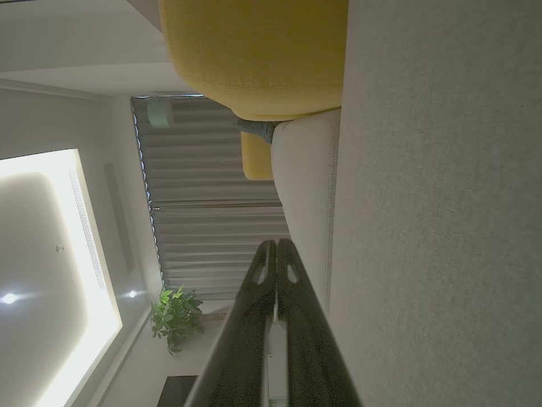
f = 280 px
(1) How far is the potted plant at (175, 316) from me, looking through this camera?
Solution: about 3.47 m
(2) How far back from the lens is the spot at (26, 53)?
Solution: about 1.72 m
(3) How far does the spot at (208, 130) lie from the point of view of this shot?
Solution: about 3.82 m
